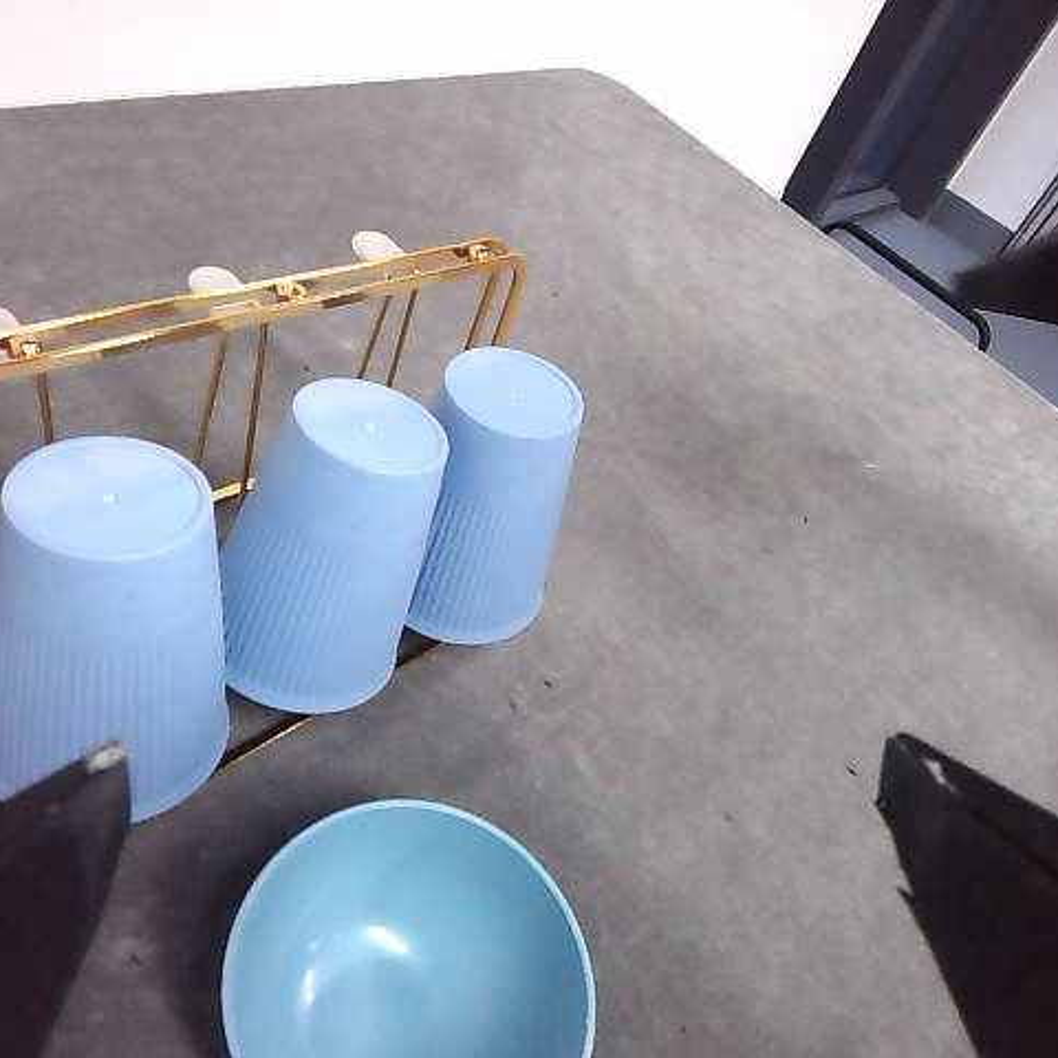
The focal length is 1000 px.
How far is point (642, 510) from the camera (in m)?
0.609
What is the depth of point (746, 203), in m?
0.979
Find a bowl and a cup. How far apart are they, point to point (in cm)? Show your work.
Bowl: pixel (400, 931), depth ~ 36.7 cm
Cup: pixel (102, 622), depth ~ 28.8 cm
Gap in the image plane ~ 14.3 cm
Depth gap = 36.7 - 28.8 = 7.9 cm
Total distance = sqrt(gap in the image plane**2 + depth gap**2) = sqrt(14.3**2 + 7.9**2) = 16.3 cm
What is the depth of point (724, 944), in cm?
42.8
